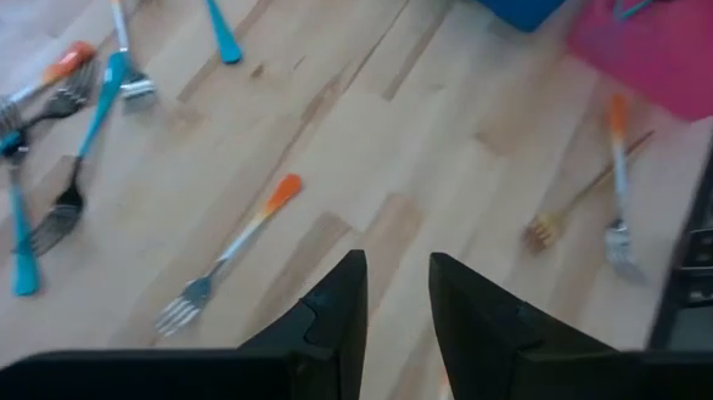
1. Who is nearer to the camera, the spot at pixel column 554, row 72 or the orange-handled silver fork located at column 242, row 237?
orange-handled silver fork located at column 242, row 237
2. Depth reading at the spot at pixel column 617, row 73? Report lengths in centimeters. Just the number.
41.9
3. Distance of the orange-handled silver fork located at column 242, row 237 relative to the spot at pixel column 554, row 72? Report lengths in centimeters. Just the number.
36.7
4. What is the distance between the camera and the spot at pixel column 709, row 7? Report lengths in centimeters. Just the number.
46.8
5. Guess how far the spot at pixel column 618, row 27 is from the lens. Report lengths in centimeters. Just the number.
38.0
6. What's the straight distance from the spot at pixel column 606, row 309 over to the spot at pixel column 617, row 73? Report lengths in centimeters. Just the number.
25.2
